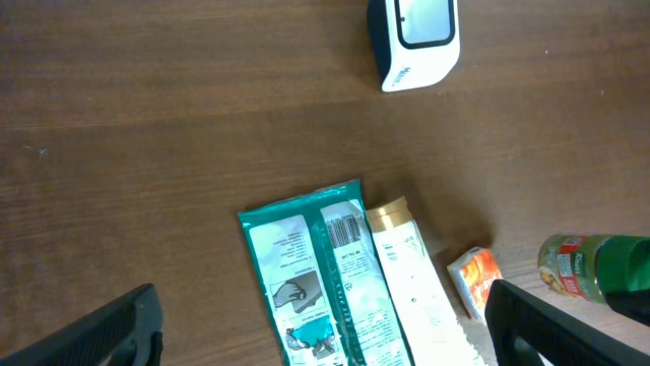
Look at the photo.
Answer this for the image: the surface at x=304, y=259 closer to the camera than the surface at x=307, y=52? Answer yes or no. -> Yes
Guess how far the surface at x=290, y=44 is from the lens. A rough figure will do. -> 41 centimeters
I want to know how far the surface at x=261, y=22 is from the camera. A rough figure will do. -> 41 centimeters
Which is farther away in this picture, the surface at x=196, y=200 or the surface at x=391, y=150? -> The surface at x=391, y=150
